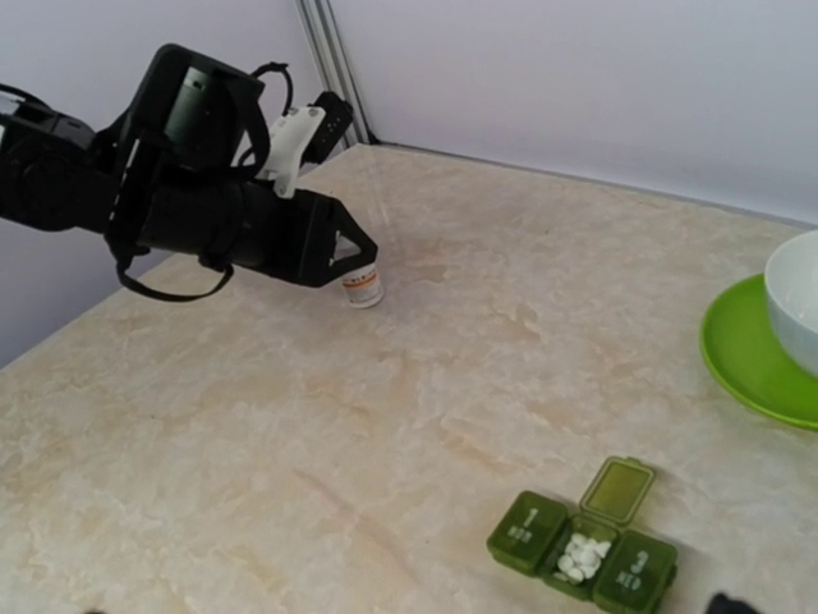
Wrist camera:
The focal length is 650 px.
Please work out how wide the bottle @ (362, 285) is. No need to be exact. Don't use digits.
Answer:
Three centimetres
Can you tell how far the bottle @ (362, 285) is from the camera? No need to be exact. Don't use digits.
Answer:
Fifty-four centimetres
